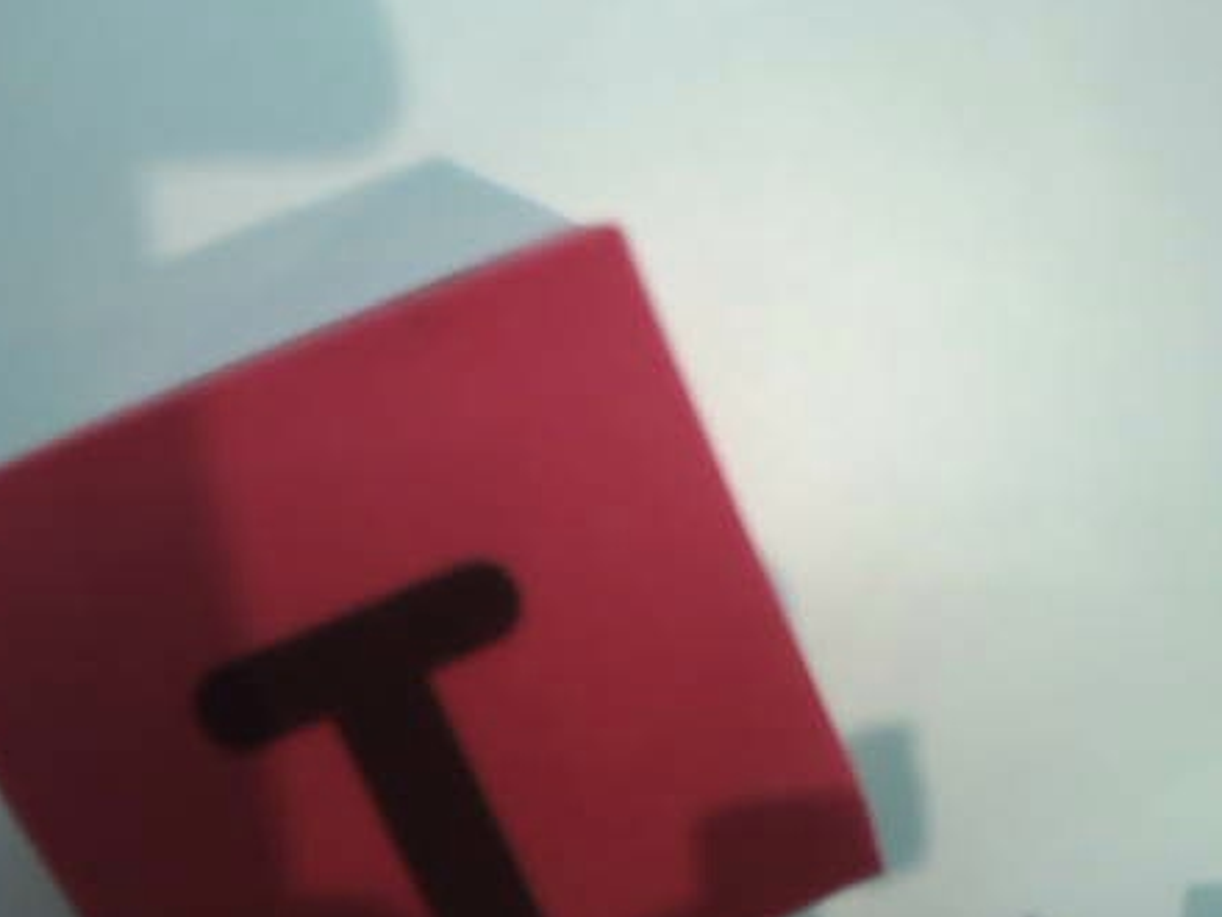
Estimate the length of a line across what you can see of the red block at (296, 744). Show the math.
Real size ~ 4.8 cm
Edges: (44, 855), (749, 547)
Apparent size = sqrt((749 - 44)**2 + (855 - 547)**2) = 769 px
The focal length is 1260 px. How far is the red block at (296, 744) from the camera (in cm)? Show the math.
Depth = focal length * real size / apparent size = 1260 * 4.8 / 769 = 7.9 cm
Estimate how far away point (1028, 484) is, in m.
0.14
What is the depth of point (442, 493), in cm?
8.1
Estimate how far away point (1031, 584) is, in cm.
14.5
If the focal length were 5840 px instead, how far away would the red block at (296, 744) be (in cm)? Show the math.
Depth = focal length * real size / apparent size = 5840 * 4.8 / 769 = 36.5 cm
